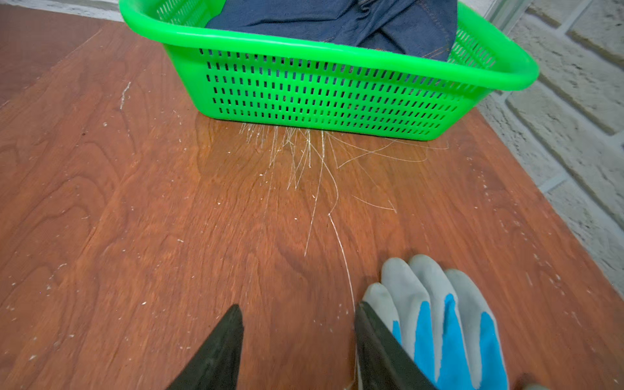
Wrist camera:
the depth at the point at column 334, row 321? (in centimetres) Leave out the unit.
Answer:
14.7
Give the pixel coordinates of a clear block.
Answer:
No clear block in this image
